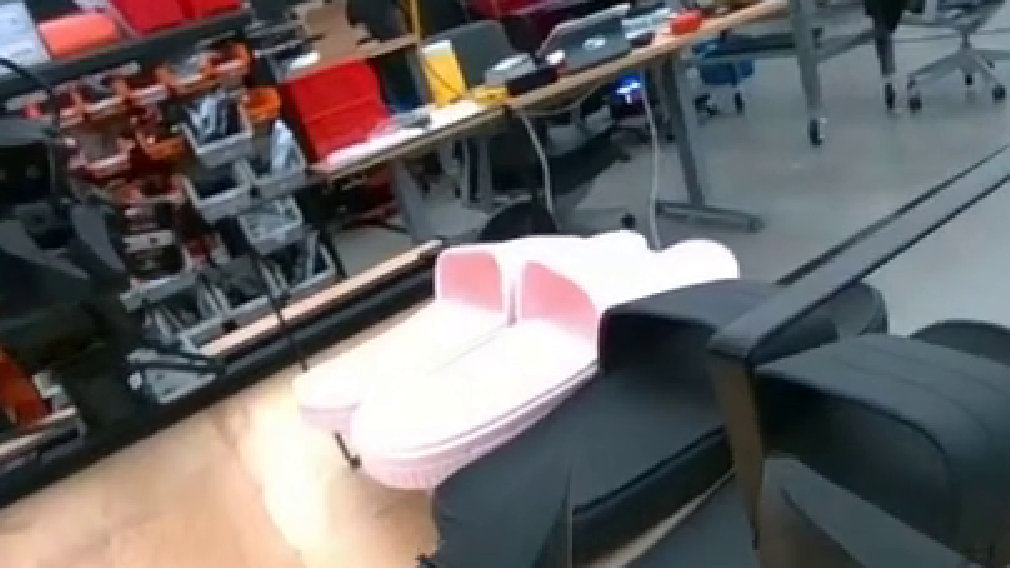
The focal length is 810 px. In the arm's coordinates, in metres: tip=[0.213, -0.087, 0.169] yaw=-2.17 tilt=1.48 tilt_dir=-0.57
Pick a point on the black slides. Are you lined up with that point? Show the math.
Black slides: at (881, 421)
Spot straight below the gripper: below the picture
Error right in the picture ~ 0.062 m
Error up in the picture ~ 0.133 m
Picture right, in the arm's axes = (cos(yaw), sin(yaw)) = (cos(-2.17), sin(-2.17)) = (-0.564, -0.826)
Picture up, in the arm's axes = (-sin(yaw), cos(yaw)) = (0.826, -0.564)
Move = error right * picture right + error up * picture up = 0.062 * (-0.564, -0.826) + 0.133 * (0.826, -0.564) = (0.075, -0.126) m
New position = tip + move = (0.213, -0.087) + (0.075, -0.126) = (0.288, -0.213) m
Distance to move = sqrt(0.075**2 + (-0.126)**2) = 0.147 m
Lined up (within 0.02 m)? 0.147 >= 0.02, so no
